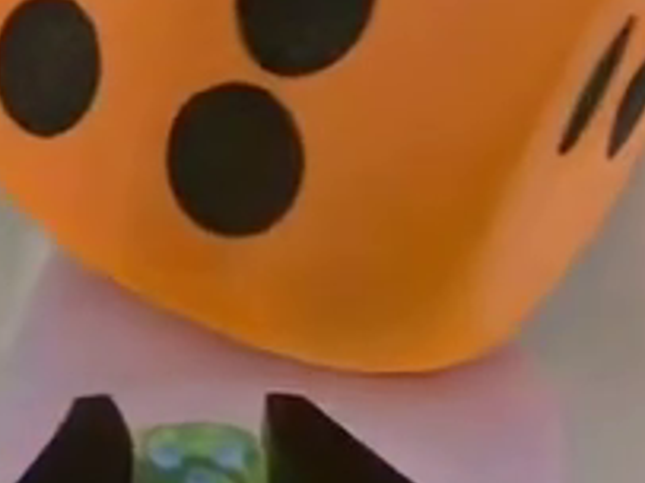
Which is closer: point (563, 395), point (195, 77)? Point (195, 77).
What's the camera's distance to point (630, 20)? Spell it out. Thirteen centimetres.
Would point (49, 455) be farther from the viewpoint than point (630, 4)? Nope.
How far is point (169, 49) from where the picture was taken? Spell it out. Twelve centimetres.
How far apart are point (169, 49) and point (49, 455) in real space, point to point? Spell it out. Five centimetres.
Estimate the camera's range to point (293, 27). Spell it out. Twelve centimetres.
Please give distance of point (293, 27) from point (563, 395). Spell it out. Thirteen centimetres.
